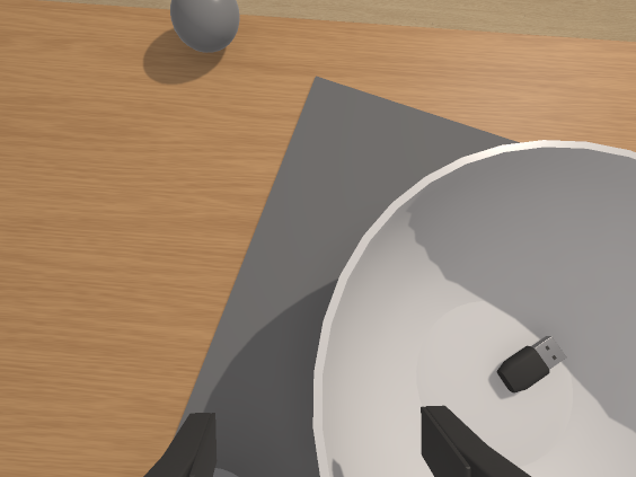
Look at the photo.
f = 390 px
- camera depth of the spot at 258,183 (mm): 224
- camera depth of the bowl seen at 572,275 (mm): 213
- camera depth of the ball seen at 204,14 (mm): 205
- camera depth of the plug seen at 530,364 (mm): 205
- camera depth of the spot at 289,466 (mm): 194
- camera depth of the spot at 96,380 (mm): 193
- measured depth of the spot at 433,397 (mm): 204
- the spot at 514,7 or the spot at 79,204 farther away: spot at 514,7
